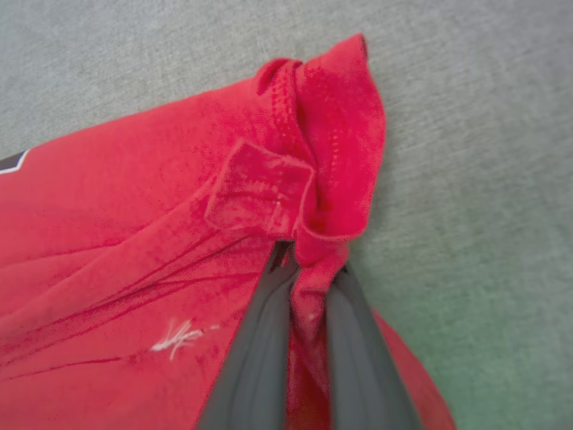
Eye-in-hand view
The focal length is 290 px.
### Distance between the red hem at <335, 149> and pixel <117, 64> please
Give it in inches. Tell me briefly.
About 4.4 inches, straight-line.

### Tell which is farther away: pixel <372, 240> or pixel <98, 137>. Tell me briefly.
Probably pixel <98, 137>.

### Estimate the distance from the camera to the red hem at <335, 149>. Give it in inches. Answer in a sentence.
Its depth is about 3.5 inches.

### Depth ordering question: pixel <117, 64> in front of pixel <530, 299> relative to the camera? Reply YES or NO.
NO

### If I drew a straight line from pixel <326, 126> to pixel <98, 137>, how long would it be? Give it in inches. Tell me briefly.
Looks like 3.6 inches.

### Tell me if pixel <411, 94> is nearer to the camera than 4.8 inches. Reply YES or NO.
YES

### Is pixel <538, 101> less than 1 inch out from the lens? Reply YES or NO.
NO

